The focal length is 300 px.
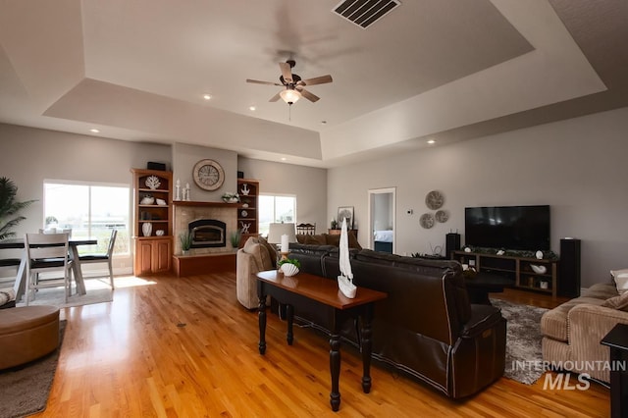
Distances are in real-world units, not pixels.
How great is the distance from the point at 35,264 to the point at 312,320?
4.29 metres

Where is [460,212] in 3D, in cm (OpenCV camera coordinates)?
(320, 7, 664)

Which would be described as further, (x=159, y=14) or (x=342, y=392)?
(x=159, y=14)

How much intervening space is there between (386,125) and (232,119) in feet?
11.0

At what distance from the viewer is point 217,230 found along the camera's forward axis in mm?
7715

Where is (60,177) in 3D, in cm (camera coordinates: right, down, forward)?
(-521, -65, 626)

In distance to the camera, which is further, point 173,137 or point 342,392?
point 173,137

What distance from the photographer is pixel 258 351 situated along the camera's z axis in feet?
9.80

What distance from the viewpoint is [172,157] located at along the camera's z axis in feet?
24.0

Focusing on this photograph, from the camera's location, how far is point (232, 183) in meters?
7.86

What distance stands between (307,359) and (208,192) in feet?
18.3

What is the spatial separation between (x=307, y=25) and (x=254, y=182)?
550cm

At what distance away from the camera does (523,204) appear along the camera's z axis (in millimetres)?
5738

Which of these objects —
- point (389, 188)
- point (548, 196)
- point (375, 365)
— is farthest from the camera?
point (389, 188)

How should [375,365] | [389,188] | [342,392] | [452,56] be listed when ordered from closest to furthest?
1. [342,392]
2. [375,365]
3. [452,56]
4. [389,188]

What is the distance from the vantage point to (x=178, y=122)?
6277 mm

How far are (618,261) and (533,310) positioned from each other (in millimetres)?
1860

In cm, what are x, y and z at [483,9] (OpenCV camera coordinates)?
(175, -207, 316)

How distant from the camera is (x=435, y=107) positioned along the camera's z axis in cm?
545

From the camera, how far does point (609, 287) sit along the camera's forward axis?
3.55m

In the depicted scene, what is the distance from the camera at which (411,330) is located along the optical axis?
2.30 metres

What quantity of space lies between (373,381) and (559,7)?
3380mm

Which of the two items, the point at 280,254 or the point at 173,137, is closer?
the point at 280,254
